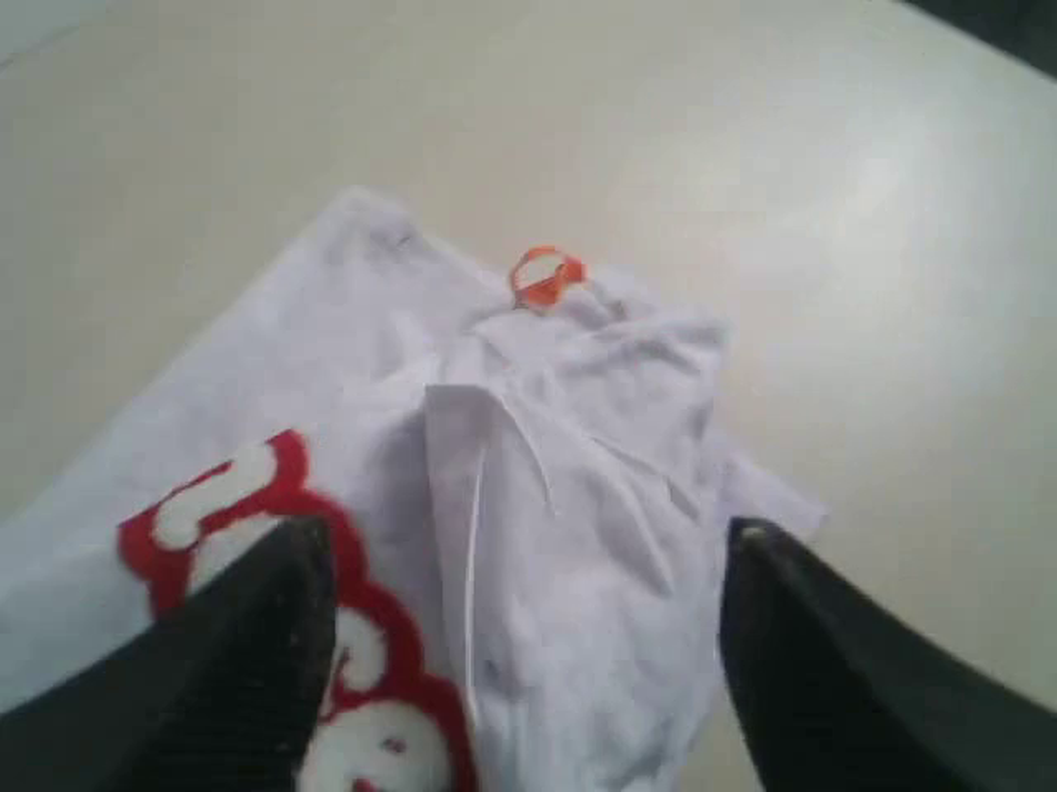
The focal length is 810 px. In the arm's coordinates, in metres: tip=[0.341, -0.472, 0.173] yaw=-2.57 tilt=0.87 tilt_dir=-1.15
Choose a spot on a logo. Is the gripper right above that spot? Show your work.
Logo: at (199, 513)
Going straight down, the gripper lands at: (432, 703)
Error right in the picture ≈ -0.087 m
Error up in the picture ≈ 0.061 m
Picture right, in the arm's axes = (cos(yaw), sin(yaw)) = (cos(-2.57), sin(-2.57)) = (-0.841, -0.541)
Picture up, in the arm's axes = (-sin(yaw), cos(yaw)) = (0.541, -0.841)
Move = error right × picture right + error up × picture up = -0.087 × (-0.841, -0.541) + 0.061 × (0.541, -0.841) = (0.106, -0.004) m
Target = tip + move = (0.341, -0.472) + (0.106, -0.004) = (0.447, -0.476) m
Distance to move = √(0.106² + (-0.004)²) = 0.106 m
Lined up (within 0.02 m)? 0.106 ≥ 0.02, so no
